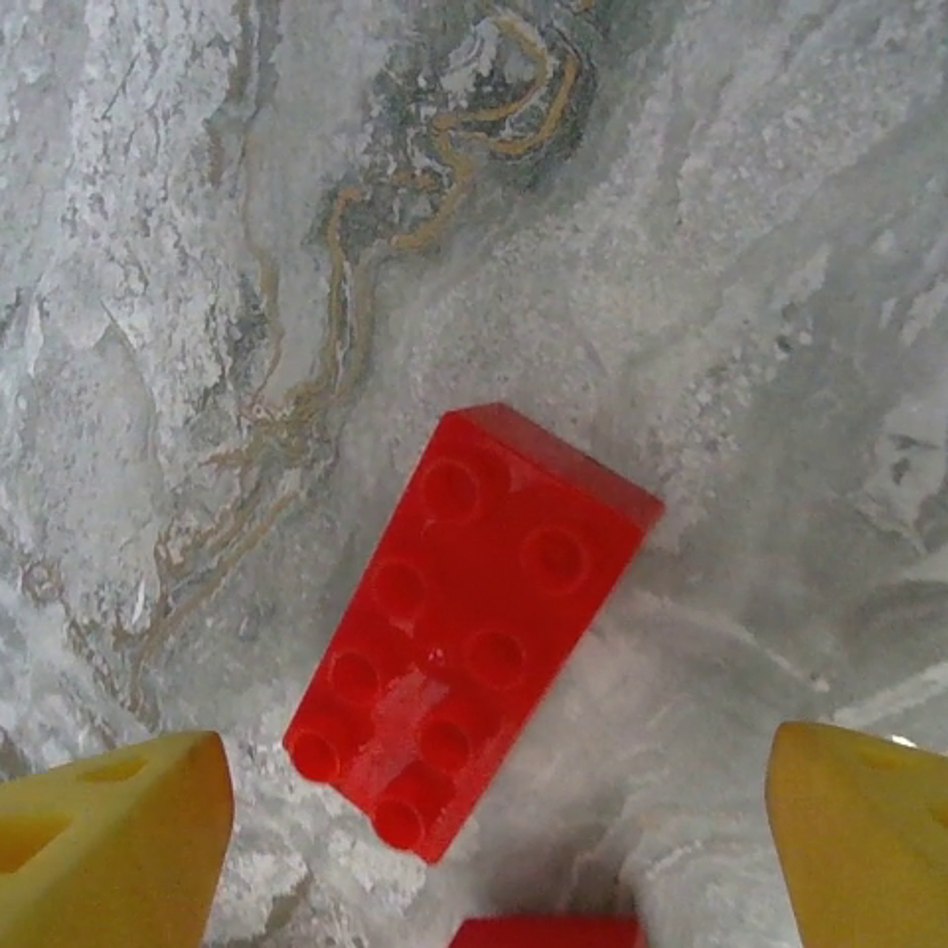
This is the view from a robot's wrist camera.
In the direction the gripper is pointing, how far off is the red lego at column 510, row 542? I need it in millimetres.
22 millimetres

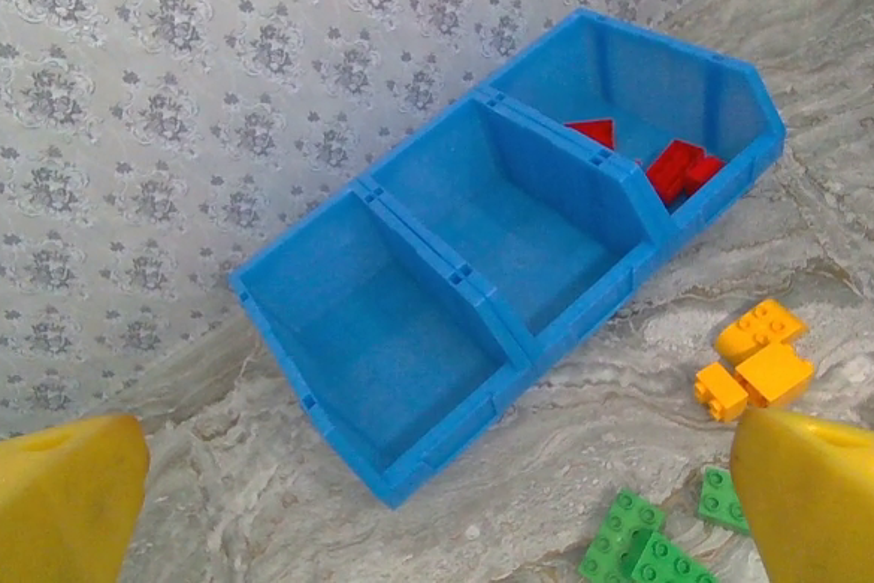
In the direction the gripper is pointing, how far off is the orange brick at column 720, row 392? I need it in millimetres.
257 millimetres

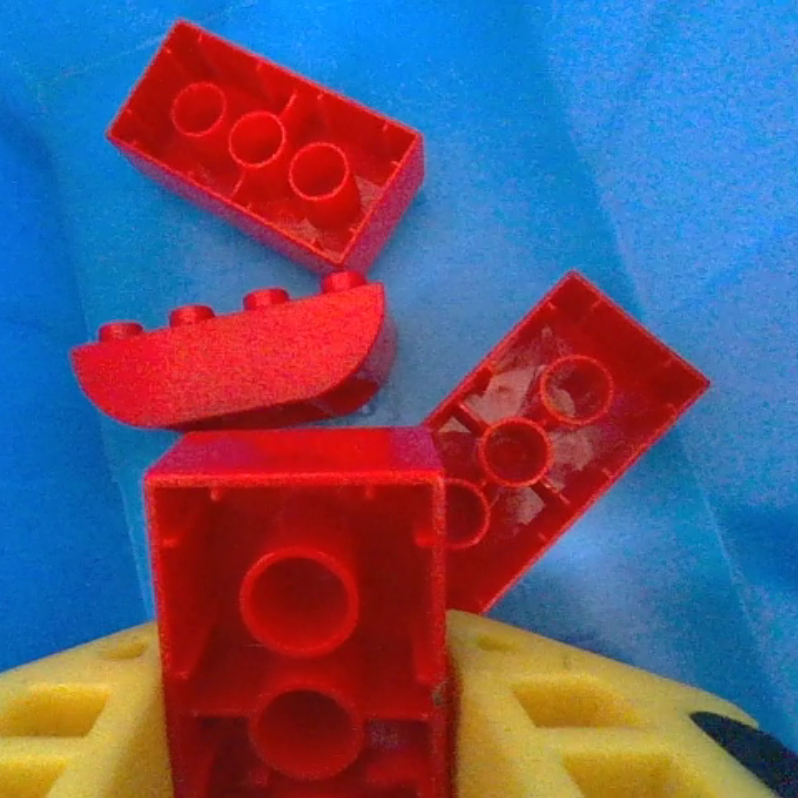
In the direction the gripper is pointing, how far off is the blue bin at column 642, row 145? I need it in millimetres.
54 millimetres

